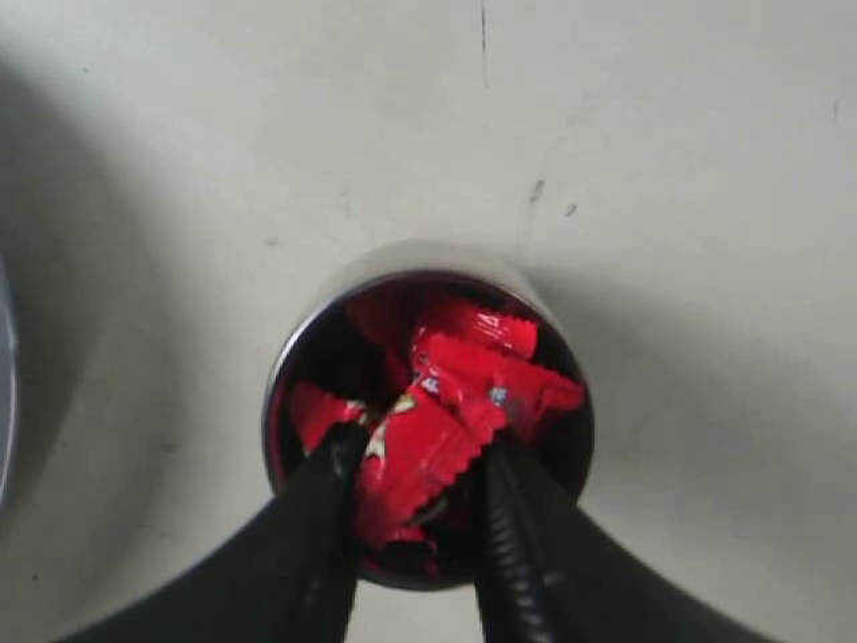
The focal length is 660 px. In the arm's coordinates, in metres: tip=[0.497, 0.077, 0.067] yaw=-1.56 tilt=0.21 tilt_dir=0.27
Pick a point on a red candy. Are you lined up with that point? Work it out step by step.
Red candy: at (431, 465)
Spot straight below the gripper: (424, 469)
Offset right in the image ~ 0.001 m
Offset up in the image ~ 0.008 m
Image right, in the arm's axes = (cos(yaw), sin(yaw)) = (cos(-1.56), sin(-1.56)) = (0.011, -1.000)
Image up, in the arm's axes = (-sin(yaw), cos(yaw)) = (1.000, 0.011)
Move = offset right * image right + offset up * image up = 0.001 * (0.011, -1.000) + 0.008 * (1.000, 0.011) = (0.008, -0.001) m
Target = tip + move = (0.497, 0.077) + (0.008, -0.001) = (0.505, 0.076) m
Length of the move = sqrt(0.008**2 + (-0.001)**2) = 0.008 m
Lined up (within 0.02 m)? 0.008 < 0.02, so yes
